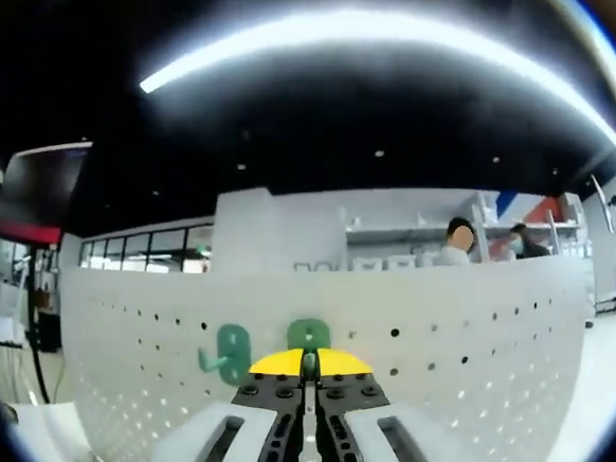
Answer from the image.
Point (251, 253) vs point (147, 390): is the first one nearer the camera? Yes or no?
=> No
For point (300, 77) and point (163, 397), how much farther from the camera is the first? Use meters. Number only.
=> 1.42
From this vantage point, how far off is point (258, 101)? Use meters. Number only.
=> 1.74
